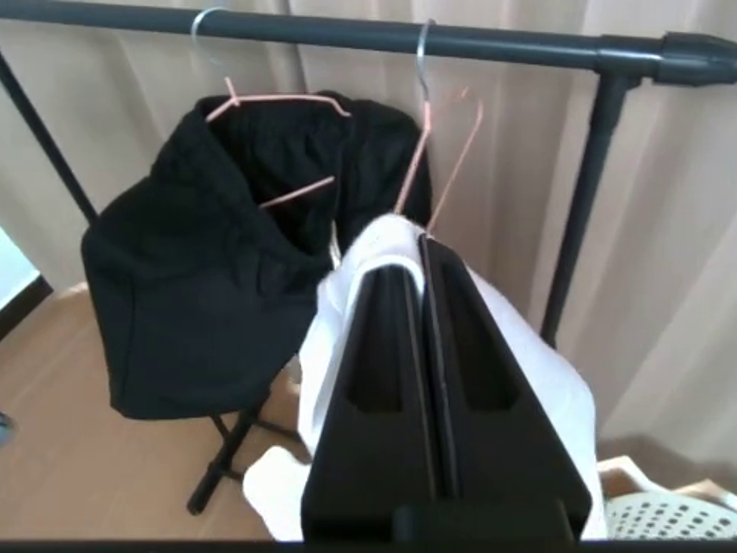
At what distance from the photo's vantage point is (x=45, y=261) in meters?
1.815

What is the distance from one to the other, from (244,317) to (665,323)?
0.712 meters

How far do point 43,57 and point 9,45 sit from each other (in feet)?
0.284

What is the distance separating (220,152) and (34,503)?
4.446ft

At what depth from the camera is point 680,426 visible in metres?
1.041

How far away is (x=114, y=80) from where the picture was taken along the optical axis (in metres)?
0.944

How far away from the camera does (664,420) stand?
3.445ft

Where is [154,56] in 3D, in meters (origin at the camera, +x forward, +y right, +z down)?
(0.858, -0.372, -0.384)

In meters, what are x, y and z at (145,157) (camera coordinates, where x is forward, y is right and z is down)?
(1.082, -0.488, -0.261)

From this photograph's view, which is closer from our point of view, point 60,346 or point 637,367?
point 637,367

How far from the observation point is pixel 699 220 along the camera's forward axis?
2.268 feet

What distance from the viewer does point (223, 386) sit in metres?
0.701

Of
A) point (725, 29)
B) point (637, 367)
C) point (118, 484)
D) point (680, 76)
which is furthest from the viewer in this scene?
point (118, 484)

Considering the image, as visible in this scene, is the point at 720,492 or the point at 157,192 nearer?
the point at 157,192

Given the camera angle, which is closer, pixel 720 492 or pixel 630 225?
pixel 630 225

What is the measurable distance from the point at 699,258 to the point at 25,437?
1.817 metres

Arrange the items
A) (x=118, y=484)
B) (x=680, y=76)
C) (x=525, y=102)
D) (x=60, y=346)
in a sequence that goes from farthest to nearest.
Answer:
(x=60, y=346) → (x=118, y=484) → (x=525, y=102) → (x=680, y=76)

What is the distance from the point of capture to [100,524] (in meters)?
1.316

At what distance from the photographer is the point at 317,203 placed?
0.660m

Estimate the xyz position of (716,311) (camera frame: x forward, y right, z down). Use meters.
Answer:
(0.788, 0.573, 0.057)

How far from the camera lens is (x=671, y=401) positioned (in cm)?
99.4

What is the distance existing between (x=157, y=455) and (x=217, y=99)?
1220 millimetres

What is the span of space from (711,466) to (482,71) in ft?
3.434
